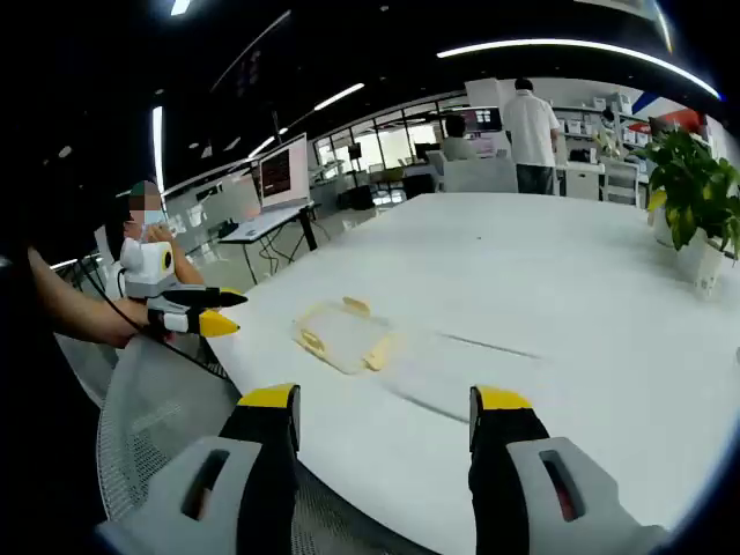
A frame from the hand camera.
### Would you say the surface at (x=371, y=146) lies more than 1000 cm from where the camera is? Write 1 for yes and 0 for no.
0

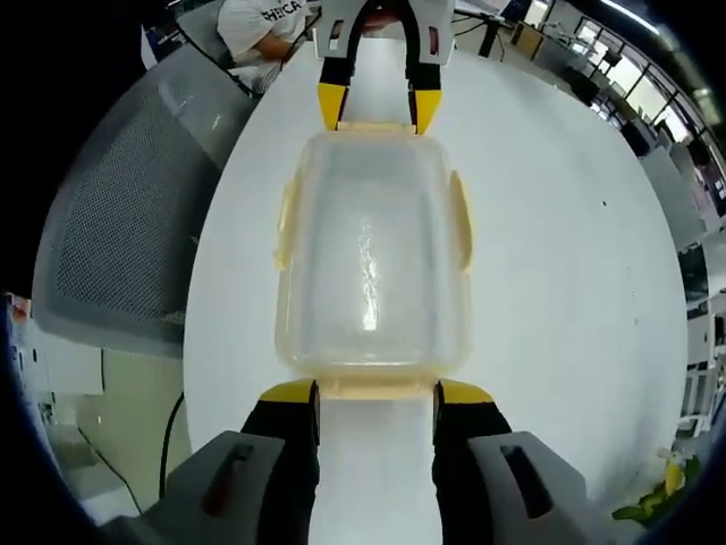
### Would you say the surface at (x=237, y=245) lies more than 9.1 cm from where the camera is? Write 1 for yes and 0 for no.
1

